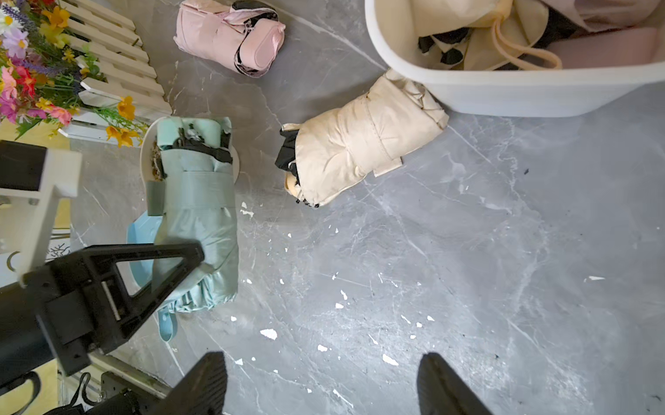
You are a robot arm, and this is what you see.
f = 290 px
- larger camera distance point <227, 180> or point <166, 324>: Point <166, 324>.
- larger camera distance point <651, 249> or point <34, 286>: Point <651, 249>.
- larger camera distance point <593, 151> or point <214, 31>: Point <214, 31>.
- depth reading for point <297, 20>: 349 millimeters.
